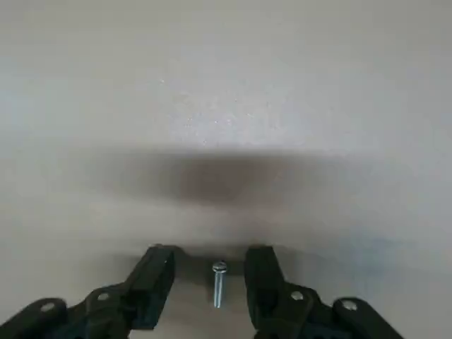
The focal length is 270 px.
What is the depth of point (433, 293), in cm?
15.9
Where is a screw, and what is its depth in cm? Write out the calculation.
Pixel: (219, 282)
Edge pixels: (219, 261), (219, 307)
Apparent size = 307 - 261 = 46 px
Actual size ~ 2.9 cm
Depth = focal length * actual size / apparent size = 270 * 2.9 / 46 = 17.0 cm
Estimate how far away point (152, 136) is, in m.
0.157
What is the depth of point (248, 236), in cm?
16.0
